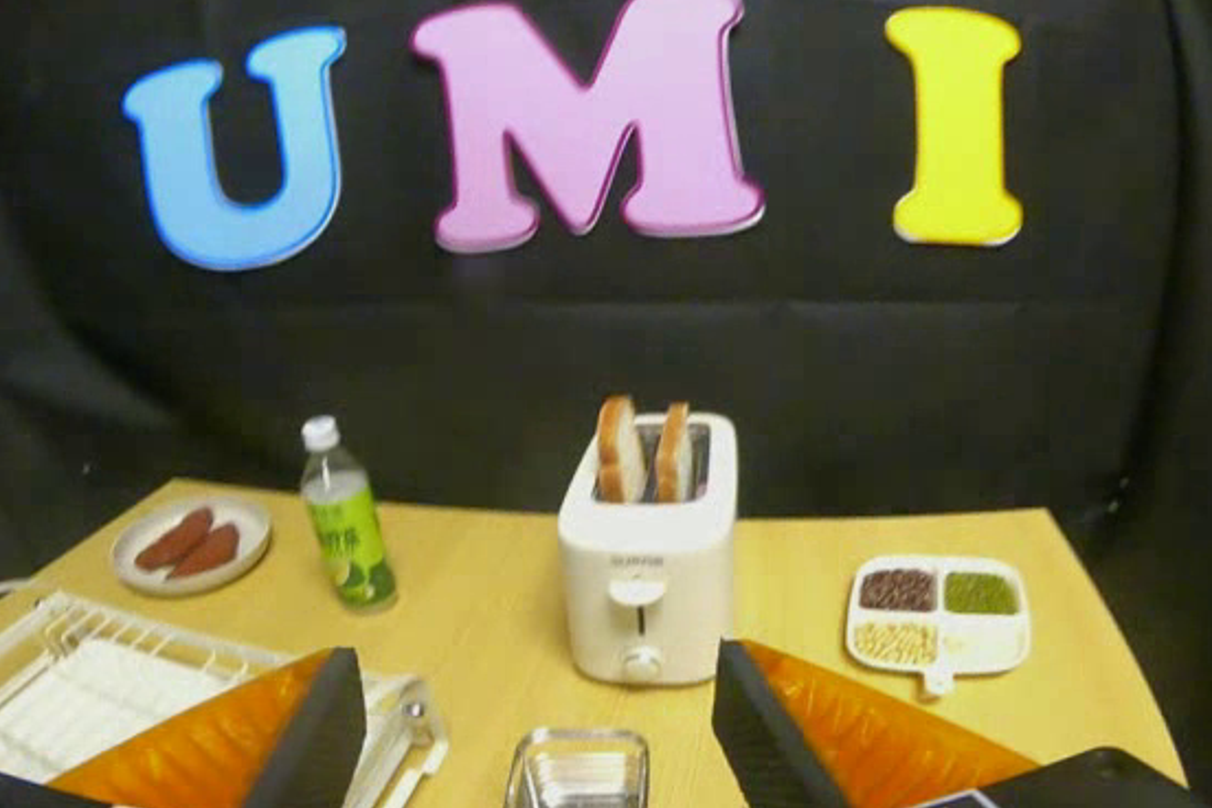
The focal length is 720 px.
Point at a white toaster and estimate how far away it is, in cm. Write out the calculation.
Location: (644, 547)
Opposite edges: (560, 547), (732, 547)
Span in the image = 732 - 560 = 172 px
Physical span: about 11.1 cm
Depth = focal length * physical span / span in the image = 720 * 11.1 / 172 = 46.5 cm
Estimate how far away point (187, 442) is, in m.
0.927
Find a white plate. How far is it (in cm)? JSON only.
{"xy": [233, 508], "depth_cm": 80.3}
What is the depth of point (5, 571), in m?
0.940
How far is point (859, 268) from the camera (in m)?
0.691
